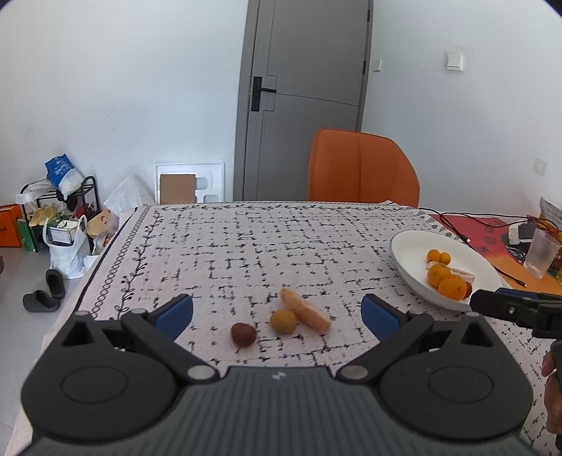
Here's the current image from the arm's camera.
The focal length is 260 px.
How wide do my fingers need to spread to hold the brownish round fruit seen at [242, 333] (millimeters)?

Close to 24 mm.

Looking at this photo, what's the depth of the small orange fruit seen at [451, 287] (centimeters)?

28.4 cm.

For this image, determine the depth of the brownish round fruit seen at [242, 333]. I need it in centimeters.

Around 22.9 cm.

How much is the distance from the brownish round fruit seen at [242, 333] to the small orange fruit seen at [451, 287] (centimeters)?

It's about 26.7 cm.

